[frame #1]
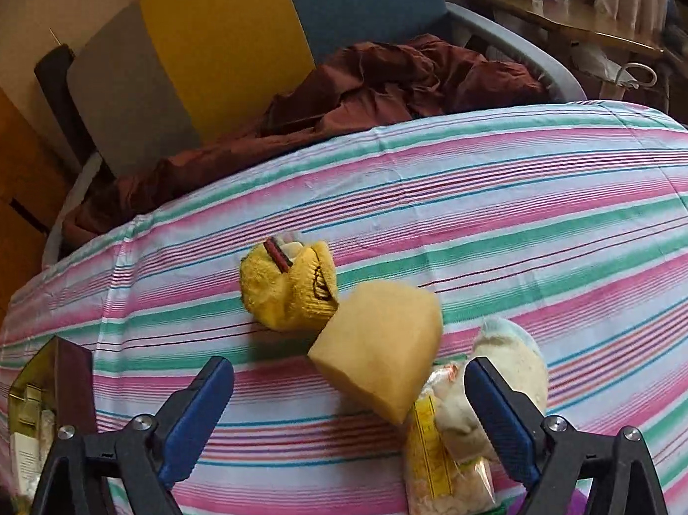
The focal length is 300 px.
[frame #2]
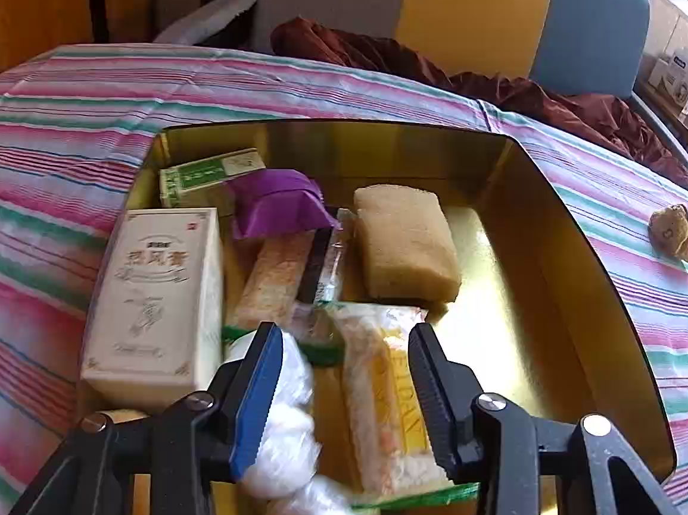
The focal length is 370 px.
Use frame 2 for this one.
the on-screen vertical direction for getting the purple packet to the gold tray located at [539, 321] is down
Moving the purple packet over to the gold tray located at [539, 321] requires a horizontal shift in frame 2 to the right.
